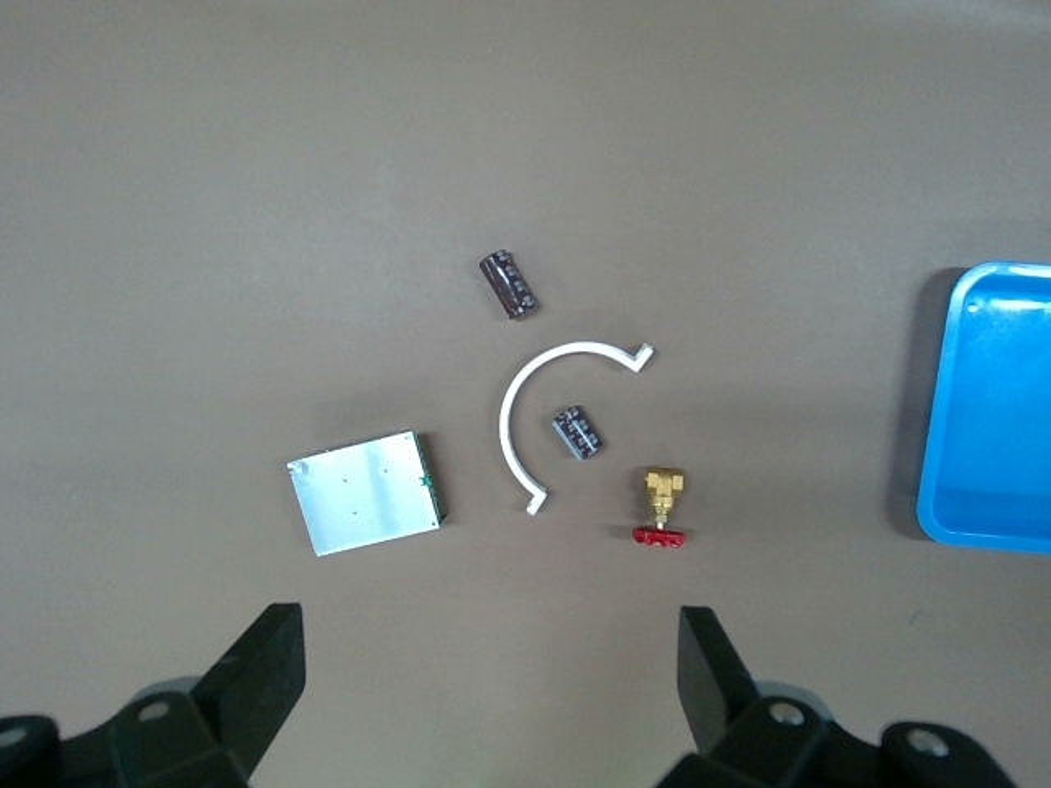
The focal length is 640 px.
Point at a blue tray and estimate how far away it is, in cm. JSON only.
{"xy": [987, 463], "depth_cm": 61.2}
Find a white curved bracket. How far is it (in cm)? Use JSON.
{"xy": [600, 348], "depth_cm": 60.2}
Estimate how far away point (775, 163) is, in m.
0.591
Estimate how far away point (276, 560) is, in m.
0.668
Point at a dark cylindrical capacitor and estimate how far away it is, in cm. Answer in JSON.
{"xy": [498, 266], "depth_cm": 59.4}
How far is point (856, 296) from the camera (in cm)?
60.1
